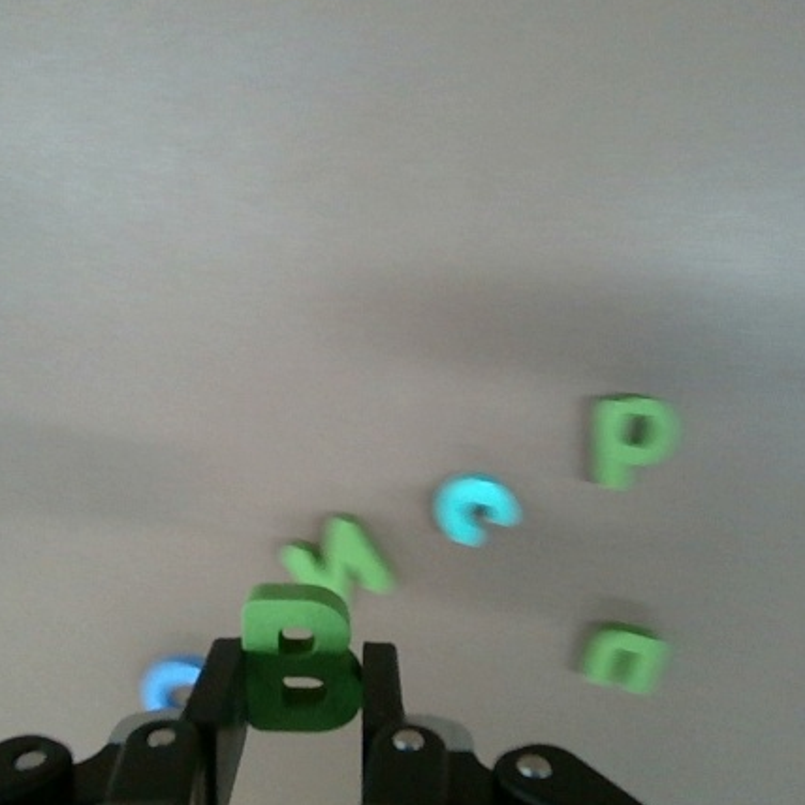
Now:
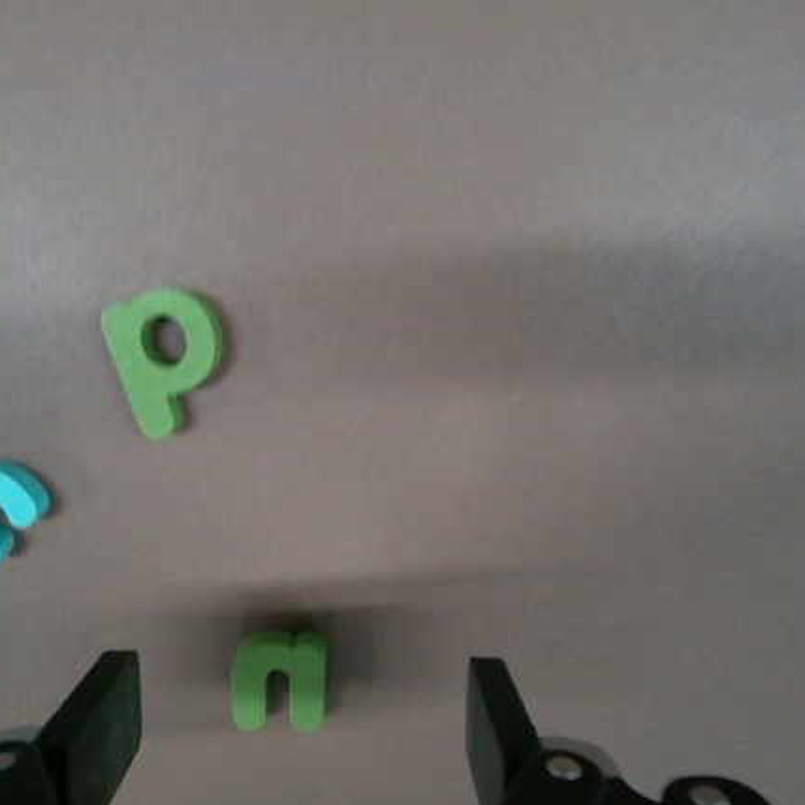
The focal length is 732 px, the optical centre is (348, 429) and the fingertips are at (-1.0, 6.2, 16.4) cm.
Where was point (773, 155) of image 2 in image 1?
out of view
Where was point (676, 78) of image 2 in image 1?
out of view
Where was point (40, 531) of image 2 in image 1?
[508, 529]
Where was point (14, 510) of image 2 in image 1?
[498, 513]
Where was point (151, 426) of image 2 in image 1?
[606, 480]
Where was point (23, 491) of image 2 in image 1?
[508, 503]
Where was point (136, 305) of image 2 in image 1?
[626, 404]
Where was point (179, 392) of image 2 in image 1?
[634, 464]
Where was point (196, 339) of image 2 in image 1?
[668, 438]
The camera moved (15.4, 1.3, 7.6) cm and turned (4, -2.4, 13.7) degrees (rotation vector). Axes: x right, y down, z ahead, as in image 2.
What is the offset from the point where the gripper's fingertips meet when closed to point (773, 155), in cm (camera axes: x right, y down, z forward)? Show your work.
In image 1: out of view, so can't triangulate
Depth ~ 16.2 cm
Right of the camera ~ 9.5 cm
Down from the camera ~ -6.2 cm
From the fingertips = (right, down, depth) - fingertips = (9.5, -6.2, 16.2) - (-1.0, 6.2, 16.4) = (10.5, -12.4, -0.2) cm
Would the fingertips close on that exact spot? no
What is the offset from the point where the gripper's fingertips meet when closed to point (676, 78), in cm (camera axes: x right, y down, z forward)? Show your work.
In image 1: out of view, so can't triangulate
Depth ~ 15.9 cm
Right of the camera = (x - centre x) * depth / focal length = (676 - 348) * 15.9 / 732 = 7.1 cm
Down from the camera = (y - centre y) * depth / focal length = (78 - 429) * 15.9 / 732 = -7.6 cm
From the fingertips = (right, down, depth) - fingertips = (7.1, -7.6, 15.9) - (-1.0, 6.2, 16.4) = (8.1, -13.8, -0.5) cm
Would the fingertips close on that exact spot? no
